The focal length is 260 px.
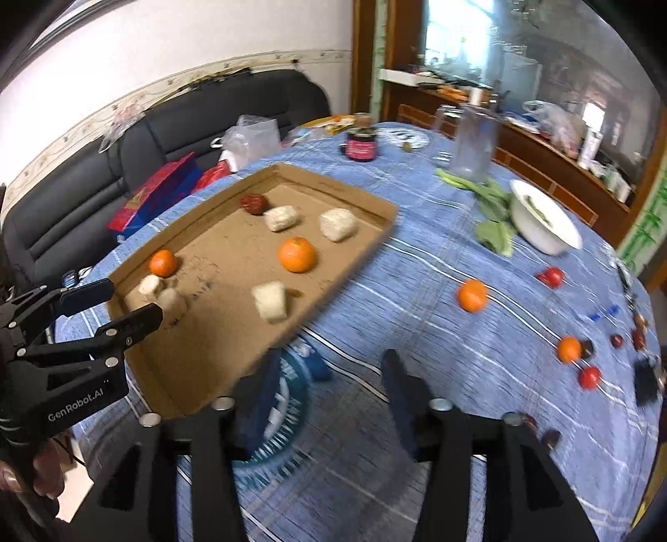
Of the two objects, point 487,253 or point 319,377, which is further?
point 487,253

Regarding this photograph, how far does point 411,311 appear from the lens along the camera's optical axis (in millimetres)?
234

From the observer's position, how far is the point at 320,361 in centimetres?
20.4

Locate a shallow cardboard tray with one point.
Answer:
[367, 246]

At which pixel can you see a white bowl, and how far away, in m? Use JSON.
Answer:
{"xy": [546, 234], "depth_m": 0.257}

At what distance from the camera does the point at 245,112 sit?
912 millimetres

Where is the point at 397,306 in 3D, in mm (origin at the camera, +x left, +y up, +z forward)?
(-64, -18, 237)

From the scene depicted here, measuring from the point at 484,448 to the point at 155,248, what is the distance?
34.0 cm

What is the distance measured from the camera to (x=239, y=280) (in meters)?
0.25

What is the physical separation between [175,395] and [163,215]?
274mm

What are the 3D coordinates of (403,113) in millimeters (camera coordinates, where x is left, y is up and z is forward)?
(-352, 825, 974)

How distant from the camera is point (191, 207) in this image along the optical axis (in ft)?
1.07

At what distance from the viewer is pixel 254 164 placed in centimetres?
39.9

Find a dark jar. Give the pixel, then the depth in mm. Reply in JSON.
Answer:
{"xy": [360, 145], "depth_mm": 399}

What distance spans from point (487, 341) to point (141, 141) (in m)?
1.22

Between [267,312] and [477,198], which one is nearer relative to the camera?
[267,312]

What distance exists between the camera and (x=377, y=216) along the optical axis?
0.963ft

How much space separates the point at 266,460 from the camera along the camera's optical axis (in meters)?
0.15

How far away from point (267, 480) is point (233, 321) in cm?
14.0

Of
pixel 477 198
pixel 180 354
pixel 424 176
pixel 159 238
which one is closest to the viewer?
pixel 180 354

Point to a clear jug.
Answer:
(473, 141)
